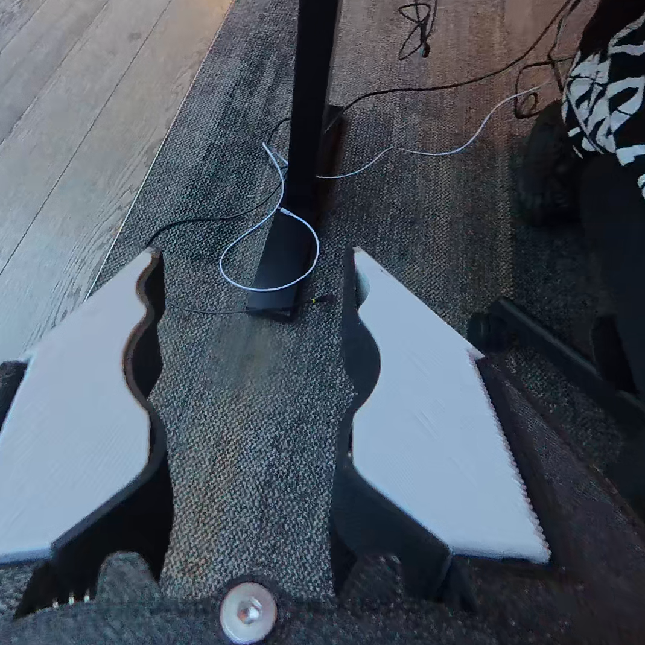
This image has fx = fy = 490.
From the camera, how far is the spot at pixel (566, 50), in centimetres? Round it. 131
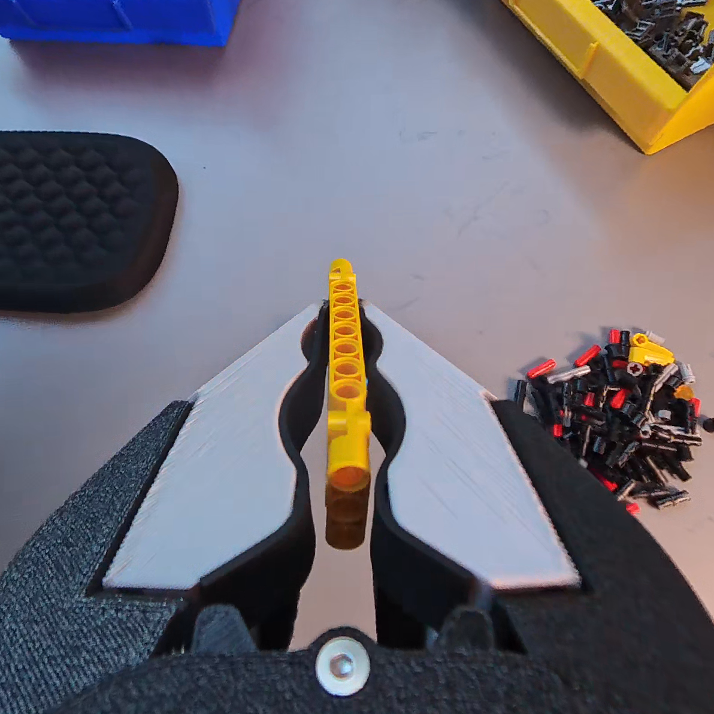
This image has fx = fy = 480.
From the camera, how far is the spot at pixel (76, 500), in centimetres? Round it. 7
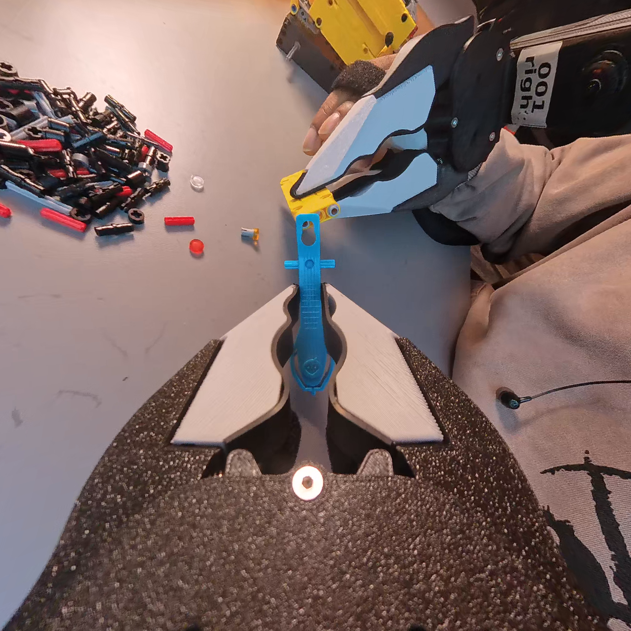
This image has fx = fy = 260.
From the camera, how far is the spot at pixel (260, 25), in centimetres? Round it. 28
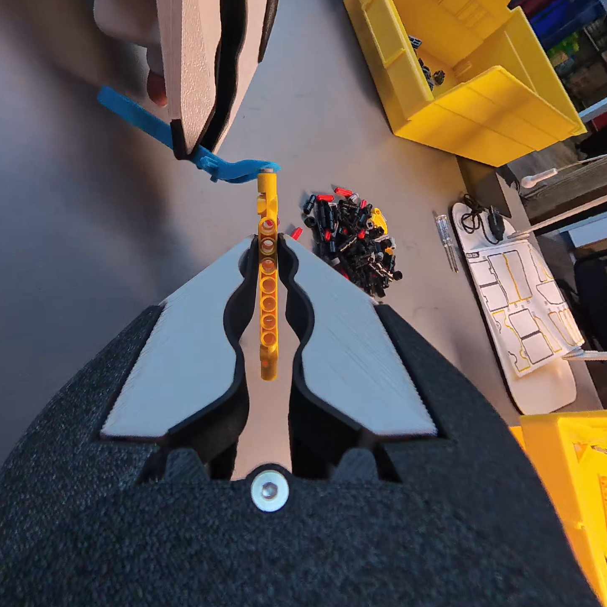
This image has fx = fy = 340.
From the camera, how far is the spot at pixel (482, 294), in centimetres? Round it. 35
